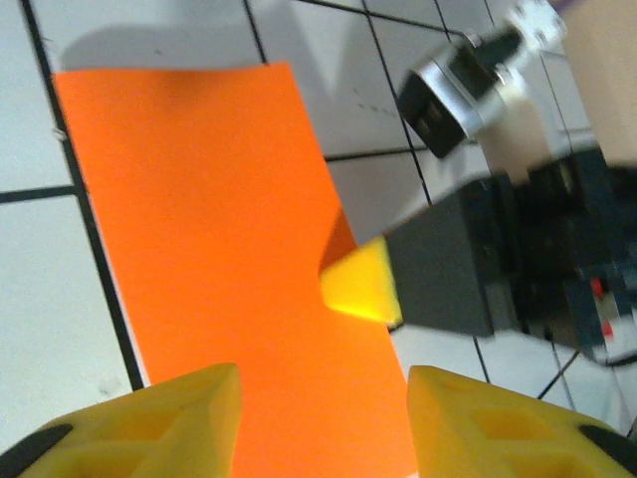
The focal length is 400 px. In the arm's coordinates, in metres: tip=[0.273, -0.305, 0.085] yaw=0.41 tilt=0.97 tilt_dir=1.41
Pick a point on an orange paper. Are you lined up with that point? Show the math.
Orange paper: pixel (229, 229)
Going straight down, the gripper lands at: (201, 376)
Error right in the picture ≈ 0.005 m
Error up in the picture ≈ 0.060 m
Picture right, in the arm's axes = (cos(yaw), sin(yaw)) = (cos(0.41), sin(0.41)) = (0.917, 0.399)
Picture up, in the arm's axes = (-sin(yaw), cos(yaw)) = (-0.399, 0.917)
Move = error right × picture right + error up × picture up = 0.005 × (0.917, 0.399) + 0.060 × (-0.399, 0.917) = (-0.019, 0.057) m
Target = tip + move = (0.273, -0.305) + (-0.019, 0.057) = (0.254, -0.248) m
Length of the move = √((-0.019)² + 0.057²) = 0.060 m
Lined up (within 0.02 m)? 0.060 ≥ 0.02, so no
